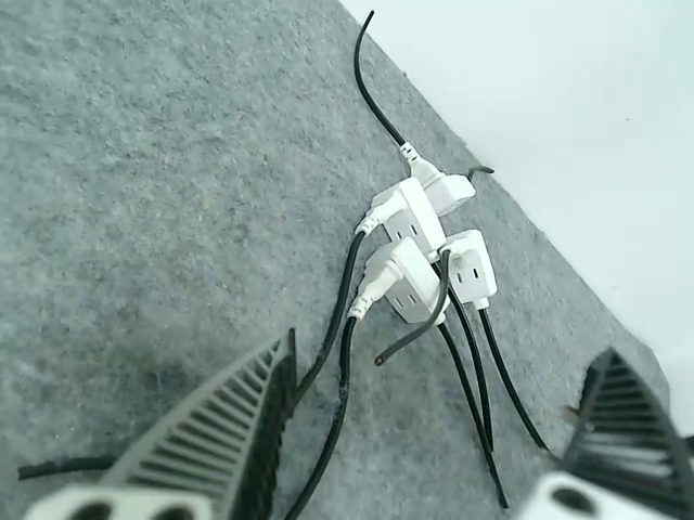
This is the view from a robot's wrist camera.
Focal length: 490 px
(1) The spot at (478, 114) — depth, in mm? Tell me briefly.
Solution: Estimated at 469mm.
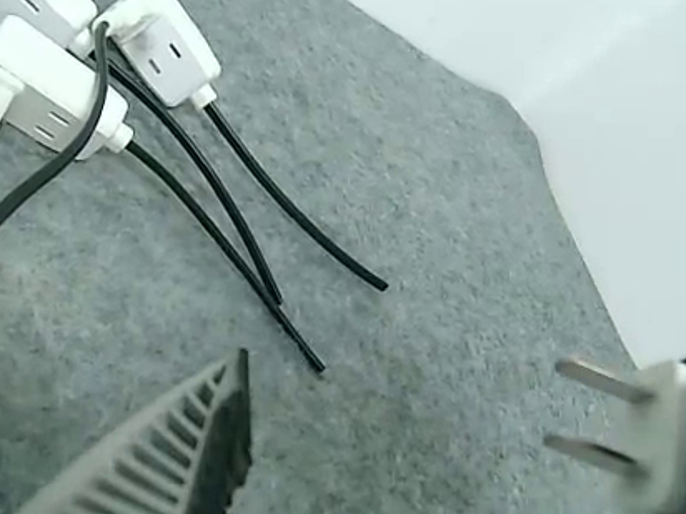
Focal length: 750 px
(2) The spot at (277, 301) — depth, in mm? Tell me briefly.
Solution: Estimated at 325mm.
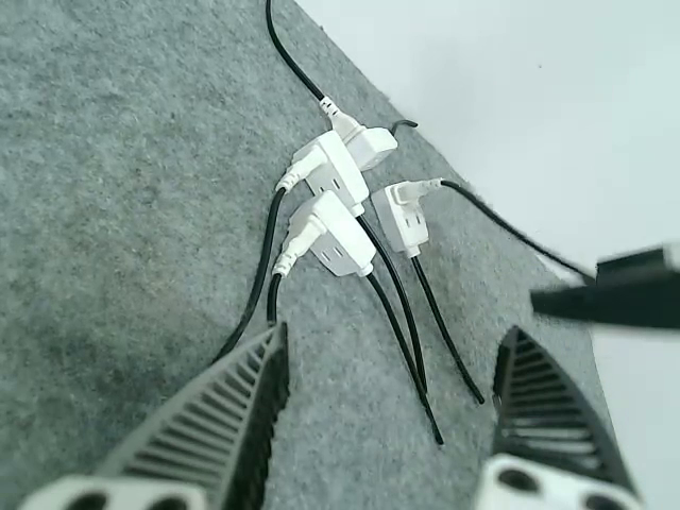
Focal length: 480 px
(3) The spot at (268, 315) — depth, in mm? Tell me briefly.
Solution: Estimated at 245mm.
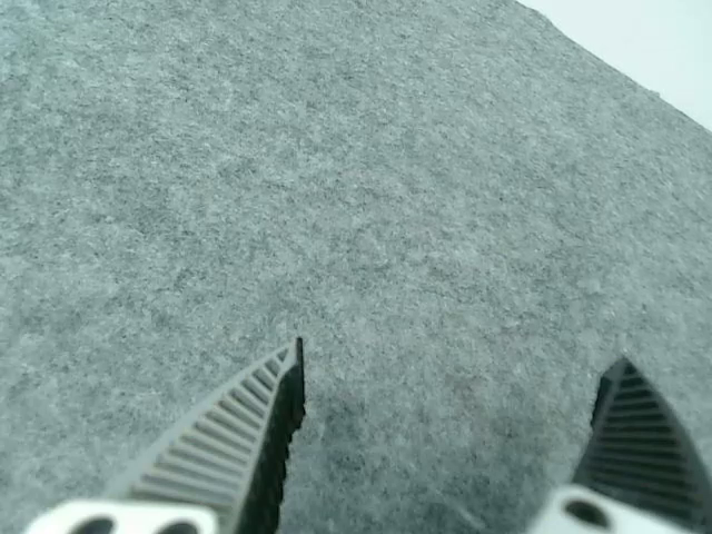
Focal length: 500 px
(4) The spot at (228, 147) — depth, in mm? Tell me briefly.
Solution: Estimated at 220mm.
